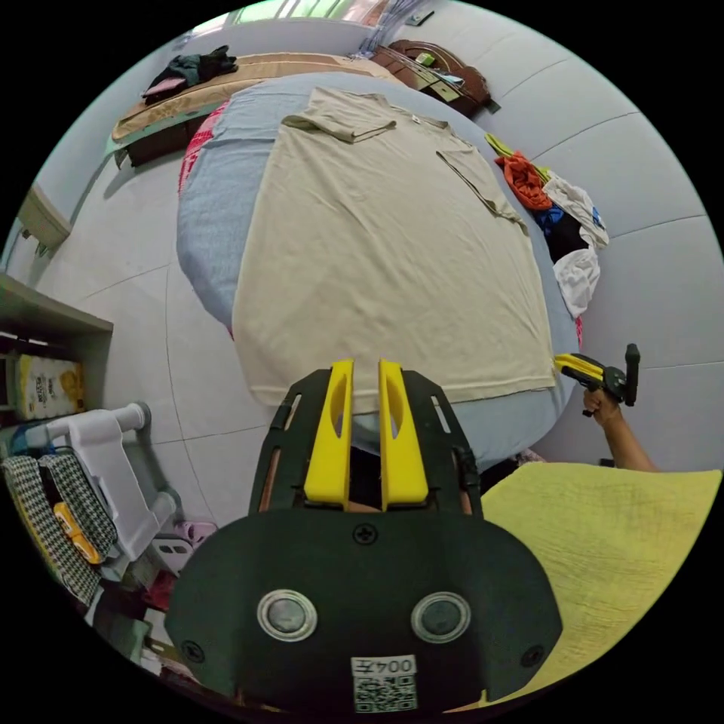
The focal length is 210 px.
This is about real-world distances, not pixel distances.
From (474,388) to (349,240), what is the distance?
285 millimetres

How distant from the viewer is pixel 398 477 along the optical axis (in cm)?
6.6

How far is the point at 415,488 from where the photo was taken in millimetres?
62

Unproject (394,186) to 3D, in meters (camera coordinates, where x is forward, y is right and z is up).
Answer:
(0.284, 0.049, 0.314)

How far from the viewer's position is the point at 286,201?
0.218 meters

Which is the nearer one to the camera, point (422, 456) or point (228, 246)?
point (422, 456)

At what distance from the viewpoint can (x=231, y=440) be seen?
3.053 feet

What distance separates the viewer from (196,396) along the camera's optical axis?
87.4 centimetres

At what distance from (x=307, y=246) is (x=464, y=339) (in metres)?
0.261

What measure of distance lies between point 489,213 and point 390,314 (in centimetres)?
44.0

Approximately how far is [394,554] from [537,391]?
1.761ft

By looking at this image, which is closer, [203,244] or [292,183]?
[203,244]

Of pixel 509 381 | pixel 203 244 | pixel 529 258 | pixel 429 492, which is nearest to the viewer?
pixel 429 492

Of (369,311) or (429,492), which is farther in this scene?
(369,311)

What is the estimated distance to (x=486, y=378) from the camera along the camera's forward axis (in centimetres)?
32.5

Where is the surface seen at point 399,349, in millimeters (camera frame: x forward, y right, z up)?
(265, 43, 25)

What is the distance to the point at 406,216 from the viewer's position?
0.287 metres

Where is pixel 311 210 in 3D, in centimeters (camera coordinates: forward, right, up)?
(23.0, -7.2, 21.0)

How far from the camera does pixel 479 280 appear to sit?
0.339 m

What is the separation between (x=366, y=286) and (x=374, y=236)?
0.272ft

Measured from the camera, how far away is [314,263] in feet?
0.754

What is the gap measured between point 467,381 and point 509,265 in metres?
0.321

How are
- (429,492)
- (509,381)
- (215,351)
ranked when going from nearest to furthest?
(429,492) < (509,381) < (215,351)
